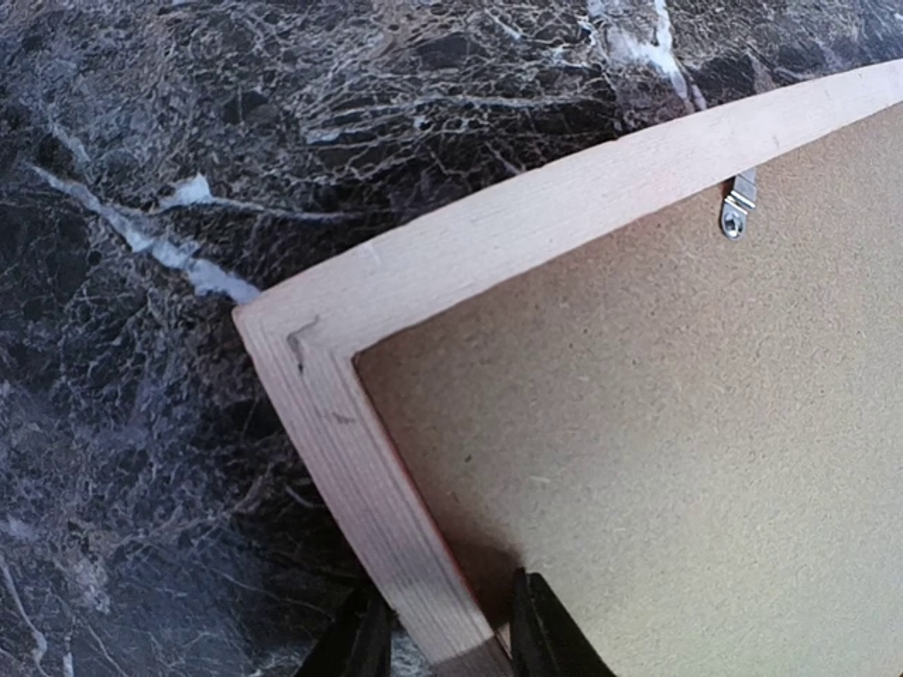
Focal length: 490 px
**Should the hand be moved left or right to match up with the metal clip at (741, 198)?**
right

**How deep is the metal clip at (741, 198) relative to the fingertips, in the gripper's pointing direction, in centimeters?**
4.5

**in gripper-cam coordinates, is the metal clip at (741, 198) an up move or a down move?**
up

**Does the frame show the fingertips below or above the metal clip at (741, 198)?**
below

